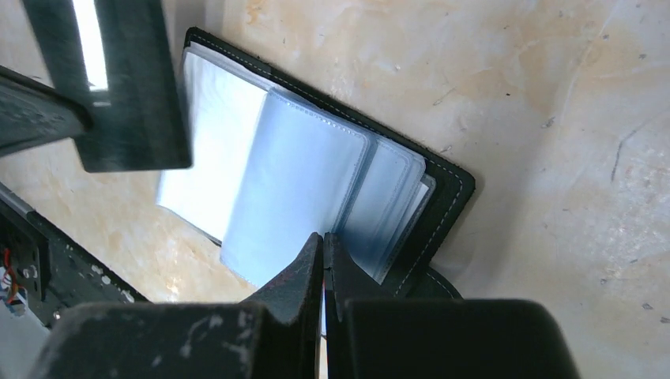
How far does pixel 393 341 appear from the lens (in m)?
0.032

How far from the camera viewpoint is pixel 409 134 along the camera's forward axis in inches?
5.20

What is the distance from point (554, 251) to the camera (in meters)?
0.114

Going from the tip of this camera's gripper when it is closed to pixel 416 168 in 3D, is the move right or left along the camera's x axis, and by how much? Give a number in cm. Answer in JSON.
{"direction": "right", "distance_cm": 3.4}

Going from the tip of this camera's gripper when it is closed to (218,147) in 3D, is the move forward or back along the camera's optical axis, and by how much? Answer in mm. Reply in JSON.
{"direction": "forward", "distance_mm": 23}

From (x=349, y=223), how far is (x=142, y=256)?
0.600 feet

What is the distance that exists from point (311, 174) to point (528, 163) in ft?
0.268

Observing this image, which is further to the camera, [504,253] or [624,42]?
[504,253]

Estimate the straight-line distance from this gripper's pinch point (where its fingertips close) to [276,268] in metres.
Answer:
0.034

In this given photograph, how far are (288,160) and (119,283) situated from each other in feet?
0.708

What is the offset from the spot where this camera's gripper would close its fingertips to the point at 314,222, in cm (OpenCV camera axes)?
(-0.5, -0.7, 0.2)

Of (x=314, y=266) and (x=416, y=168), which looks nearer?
(x=314, y=266)

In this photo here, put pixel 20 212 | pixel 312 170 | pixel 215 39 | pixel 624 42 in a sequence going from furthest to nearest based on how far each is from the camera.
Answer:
pixel 20 212 → pixel 215 39 → pixel 312 170 → pixel 624 42

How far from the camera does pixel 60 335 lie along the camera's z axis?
0.106 feet

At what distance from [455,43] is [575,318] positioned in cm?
10.3

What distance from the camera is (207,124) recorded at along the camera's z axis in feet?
0.561

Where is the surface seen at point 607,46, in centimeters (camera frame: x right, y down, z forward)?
(7.9, -4.2, 9.8)

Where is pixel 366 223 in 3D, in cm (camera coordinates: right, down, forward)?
(1.3, 1.3, 14.0)

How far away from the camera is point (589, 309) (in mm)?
112

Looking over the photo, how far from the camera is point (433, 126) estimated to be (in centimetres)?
12.7

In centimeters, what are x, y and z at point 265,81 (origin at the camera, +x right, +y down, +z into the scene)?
(-3.2, -5.0, 15.5)

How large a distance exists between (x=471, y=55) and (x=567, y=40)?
0.091 feet

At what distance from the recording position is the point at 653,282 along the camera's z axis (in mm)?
102

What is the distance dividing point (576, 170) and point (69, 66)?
0.678ft

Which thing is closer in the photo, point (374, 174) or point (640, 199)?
point (640, 199)

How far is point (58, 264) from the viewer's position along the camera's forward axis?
32.3 cm

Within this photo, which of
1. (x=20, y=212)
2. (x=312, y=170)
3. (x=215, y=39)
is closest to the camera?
(x=312, y=170)
